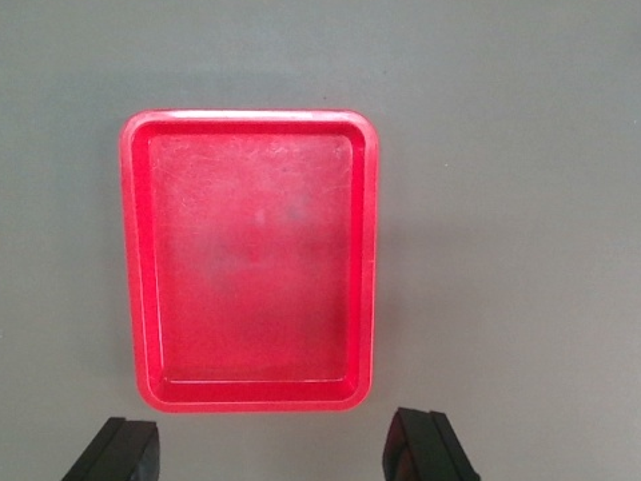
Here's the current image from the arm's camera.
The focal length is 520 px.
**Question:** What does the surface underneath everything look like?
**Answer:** It's a plain, smooth grey surface.

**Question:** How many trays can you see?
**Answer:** There is one tray.

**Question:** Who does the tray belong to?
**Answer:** Can't tell from the photo.

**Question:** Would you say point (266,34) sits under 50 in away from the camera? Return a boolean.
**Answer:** true

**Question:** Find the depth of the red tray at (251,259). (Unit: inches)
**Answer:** 22.7 in

